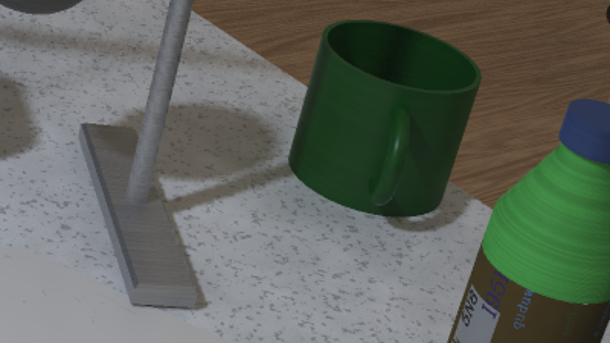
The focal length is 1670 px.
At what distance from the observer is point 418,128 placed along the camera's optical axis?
88.2 centimetres

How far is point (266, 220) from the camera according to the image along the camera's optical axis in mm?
867

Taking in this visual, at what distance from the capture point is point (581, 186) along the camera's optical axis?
2.126ft

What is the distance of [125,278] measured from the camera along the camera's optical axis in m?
0.77

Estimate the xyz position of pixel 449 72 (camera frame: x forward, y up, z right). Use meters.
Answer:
(0.943, 0.056, 0.081)

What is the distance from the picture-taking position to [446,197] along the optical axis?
945 millimetres

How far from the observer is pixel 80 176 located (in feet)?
2.82

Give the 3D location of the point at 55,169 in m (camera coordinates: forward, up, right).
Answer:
(0.859, 0.001, -0.128)

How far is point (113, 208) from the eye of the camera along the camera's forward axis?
814mm

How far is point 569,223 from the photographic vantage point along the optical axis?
64.8 cm

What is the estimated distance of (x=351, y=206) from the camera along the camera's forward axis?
902 mm
